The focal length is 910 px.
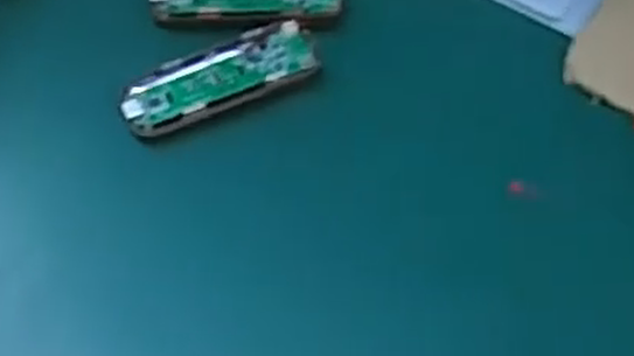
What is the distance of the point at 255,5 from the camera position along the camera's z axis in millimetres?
389

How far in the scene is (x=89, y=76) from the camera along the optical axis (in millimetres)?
417

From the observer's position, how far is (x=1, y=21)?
39.5 cm

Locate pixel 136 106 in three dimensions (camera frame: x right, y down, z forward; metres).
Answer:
(-0.073, -0.029, 0.359)

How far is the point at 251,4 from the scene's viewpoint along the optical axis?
389 millimetres

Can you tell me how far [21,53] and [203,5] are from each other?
0.294 feet

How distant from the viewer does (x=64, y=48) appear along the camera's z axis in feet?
1.34

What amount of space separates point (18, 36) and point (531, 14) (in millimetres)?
229

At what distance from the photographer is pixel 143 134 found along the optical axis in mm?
359

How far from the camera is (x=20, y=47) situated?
0.40m

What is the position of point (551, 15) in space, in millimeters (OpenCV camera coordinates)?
(100, -70, 400)

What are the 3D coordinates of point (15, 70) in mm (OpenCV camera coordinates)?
(-139, -50, 407)

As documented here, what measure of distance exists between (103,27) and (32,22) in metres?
0.03

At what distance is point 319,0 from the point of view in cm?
39.1

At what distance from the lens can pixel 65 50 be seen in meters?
0.41
